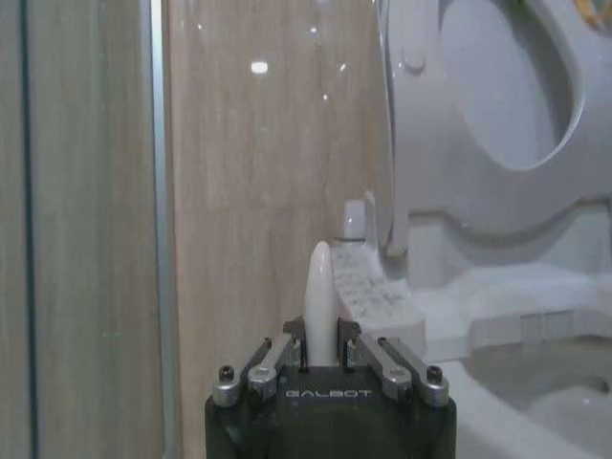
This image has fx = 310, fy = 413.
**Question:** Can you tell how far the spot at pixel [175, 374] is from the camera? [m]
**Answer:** 0.700

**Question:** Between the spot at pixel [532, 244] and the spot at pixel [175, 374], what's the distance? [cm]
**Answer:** 71.5

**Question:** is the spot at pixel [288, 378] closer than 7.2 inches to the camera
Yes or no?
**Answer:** Yes

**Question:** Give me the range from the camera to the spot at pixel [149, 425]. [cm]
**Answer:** 68.3

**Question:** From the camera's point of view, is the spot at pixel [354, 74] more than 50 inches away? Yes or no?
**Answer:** No

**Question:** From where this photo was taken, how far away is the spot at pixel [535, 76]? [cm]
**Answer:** 51.7

